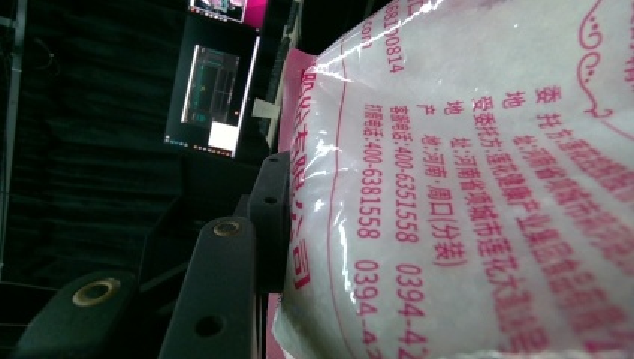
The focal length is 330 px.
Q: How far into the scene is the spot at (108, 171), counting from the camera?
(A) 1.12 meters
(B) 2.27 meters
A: B
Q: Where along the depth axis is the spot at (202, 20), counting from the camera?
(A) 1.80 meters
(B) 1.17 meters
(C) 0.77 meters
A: A
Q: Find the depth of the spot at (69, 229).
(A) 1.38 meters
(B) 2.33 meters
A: B
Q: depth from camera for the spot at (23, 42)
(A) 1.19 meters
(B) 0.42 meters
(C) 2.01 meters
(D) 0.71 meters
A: C
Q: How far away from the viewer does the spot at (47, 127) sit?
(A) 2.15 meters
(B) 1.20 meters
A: A
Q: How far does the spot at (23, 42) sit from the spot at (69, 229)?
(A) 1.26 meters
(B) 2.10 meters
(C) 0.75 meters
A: A
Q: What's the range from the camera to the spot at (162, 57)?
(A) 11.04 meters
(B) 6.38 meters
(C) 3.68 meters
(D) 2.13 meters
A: D
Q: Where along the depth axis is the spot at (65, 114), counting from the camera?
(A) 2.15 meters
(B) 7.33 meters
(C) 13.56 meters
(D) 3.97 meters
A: A
